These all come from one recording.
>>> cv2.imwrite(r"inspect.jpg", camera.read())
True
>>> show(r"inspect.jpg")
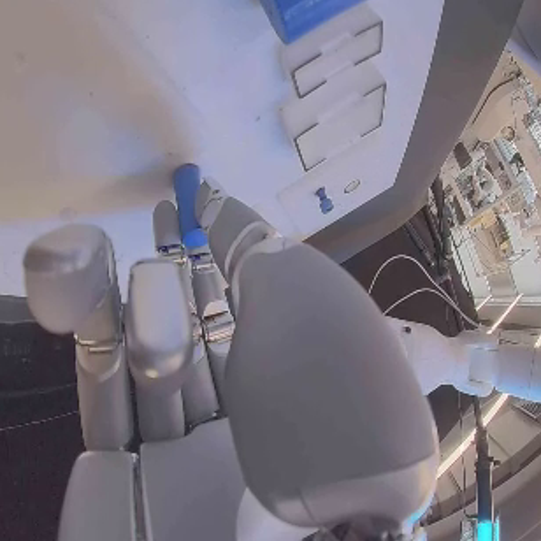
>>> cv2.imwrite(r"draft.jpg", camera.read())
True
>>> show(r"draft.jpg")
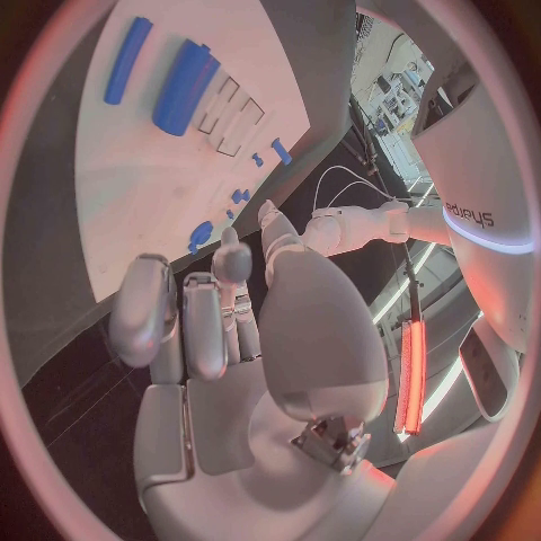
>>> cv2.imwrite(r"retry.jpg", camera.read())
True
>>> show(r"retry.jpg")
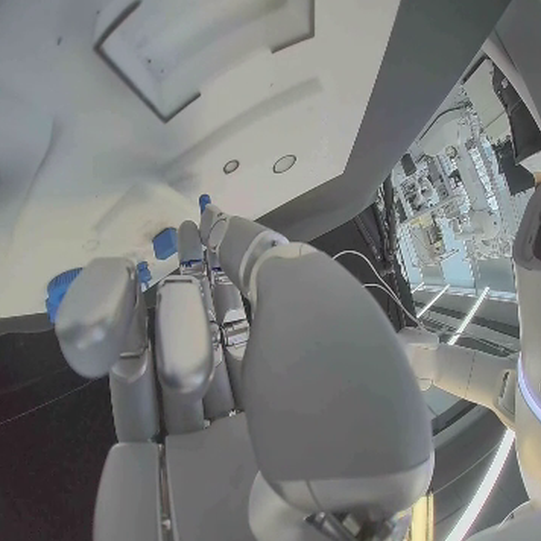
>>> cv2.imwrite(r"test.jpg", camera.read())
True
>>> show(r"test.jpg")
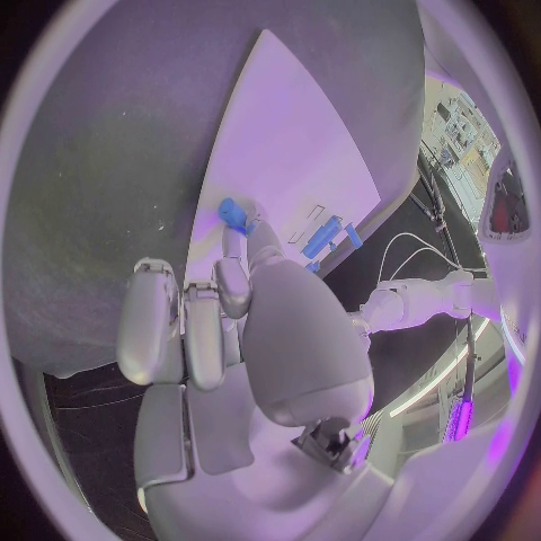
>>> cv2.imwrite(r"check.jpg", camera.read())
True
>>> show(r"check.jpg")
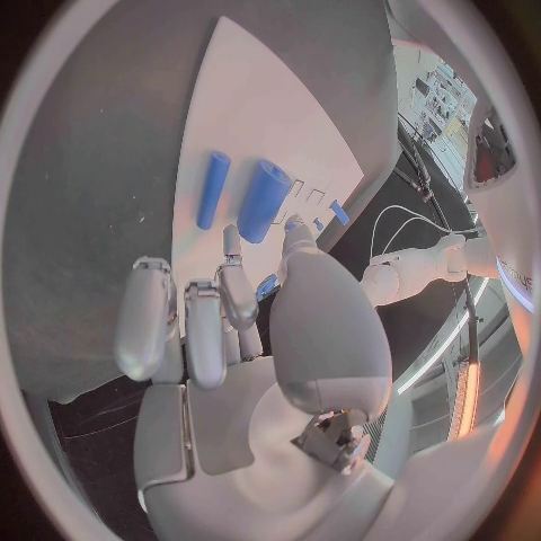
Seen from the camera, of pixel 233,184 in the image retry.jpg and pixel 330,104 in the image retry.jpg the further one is pixel 233,184 in the image retry.jpg.
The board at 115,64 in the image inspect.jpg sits 7.2 centimeters from the camera.
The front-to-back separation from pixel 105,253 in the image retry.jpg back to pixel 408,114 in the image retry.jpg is 2.9 centimeters.
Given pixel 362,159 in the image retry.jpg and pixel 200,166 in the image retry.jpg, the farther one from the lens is pixel 362,159 in the image retry.jpg.
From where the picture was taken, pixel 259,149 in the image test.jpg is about 8.8 centimeters away.
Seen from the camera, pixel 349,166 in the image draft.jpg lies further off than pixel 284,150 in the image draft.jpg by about 39.8 centimeters.
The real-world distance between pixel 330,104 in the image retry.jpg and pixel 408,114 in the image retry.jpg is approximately 13.1 centimeters.
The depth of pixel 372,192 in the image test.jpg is 23.7 centimeters.
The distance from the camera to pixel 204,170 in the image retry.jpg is 13.6 centimeters.
